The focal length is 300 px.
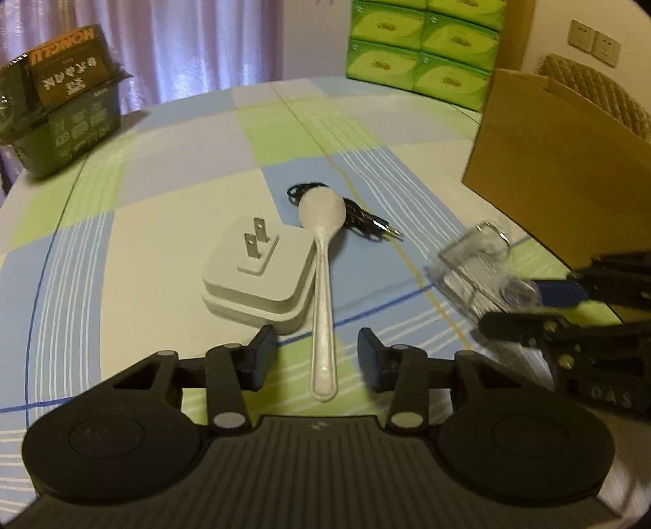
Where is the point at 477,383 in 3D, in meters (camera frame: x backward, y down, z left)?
(-0.071, 0.034, -0.044)

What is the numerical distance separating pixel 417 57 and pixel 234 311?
20.18 inches

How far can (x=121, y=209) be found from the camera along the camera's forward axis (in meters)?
0.232

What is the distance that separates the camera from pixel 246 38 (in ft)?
3.310

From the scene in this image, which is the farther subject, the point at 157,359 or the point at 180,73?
the point at 180,73

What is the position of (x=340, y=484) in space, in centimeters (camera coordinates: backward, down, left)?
(-4.3, 3.9, -0.4)

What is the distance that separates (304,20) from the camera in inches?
32.72

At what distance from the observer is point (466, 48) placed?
0.377m

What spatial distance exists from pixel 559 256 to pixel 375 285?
19.1 cm

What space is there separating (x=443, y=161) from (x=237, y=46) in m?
1.176

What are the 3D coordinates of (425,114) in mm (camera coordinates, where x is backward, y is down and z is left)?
(-408, -223, -162)

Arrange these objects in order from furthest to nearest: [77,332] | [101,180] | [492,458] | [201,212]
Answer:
[101,180] > [201,212] > [77,332] > [492,458]

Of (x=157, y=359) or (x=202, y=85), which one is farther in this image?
(x=202, y=85)

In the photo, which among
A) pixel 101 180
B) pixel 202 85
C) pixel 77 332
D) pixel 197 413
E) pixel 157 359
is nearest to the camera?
pixel 157 359

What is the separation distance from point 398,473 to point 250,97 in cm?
48.5

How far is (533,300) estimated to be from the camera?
5.97 inches

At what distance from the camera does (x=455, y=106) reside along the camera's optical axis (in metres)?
0.453

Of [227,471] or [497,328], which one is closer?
[227,471]

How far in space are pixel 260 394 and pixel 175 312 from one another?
7.4cm

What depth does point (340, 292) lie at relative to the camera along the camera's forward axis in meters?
0.191

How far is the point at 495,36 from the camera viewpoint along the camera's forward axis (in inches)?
13.30

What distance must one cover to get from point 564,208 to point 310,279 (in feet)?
0.742

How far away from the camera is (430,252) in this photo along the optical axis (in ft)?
0.716
